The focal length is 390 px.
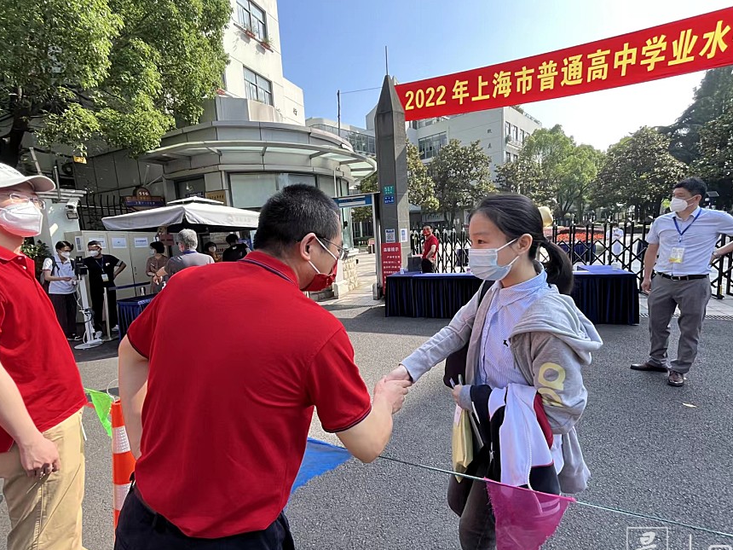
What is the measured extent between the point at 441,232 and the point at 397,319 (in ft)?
13.6

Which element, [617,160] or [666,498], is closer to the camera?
[666,498]

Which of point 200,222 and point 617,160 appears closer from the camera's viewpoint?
point 200,222

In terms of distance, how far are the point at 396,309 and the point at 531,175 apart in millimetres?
29849

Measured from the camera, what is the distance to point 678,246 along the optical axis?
3.92 m

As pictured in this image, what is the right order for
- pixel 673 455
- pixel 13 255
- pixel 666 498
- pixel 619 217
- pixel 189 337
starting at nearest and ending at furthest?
pixel 189 337, pixel 13 255, pixel 666 498, pixel 673 455, pixel 619 217

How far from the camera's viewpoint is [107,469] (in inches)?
118

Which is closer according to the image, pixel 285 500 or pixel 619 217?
pixel 285 500

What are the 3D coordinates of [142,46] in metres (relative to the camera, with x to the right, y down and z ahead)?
(-5.04, -5.14, 8.78)

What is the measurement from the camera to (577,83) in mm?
7228

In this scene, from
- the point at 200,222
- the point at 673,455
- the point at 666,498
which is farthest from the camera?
the point at 200,222

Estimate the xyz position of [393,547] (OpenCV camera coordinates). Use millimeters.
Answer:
(147, 1491, 2120)

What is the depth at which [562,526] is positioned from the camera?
6.39 feet

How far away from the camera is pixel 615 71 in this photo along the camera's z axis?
692 cm

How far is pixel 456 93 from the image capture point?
8173 mm

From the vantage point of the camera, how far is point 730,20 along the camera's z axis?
6.00 metres

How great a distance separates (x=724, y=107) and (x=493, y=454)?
4330 centimetres

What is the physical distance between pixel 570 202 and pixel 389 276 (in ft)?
127

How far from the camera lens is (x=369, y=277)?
46.9 feet

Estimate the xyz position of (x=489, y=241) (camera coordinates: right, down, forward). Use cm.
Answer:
(51, -14, 161)

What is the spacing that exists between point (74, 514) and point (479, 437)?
1.76 metres

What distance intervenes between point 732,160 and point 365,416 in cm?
3111

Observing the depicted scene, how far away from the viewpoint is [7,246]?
5.33 ft
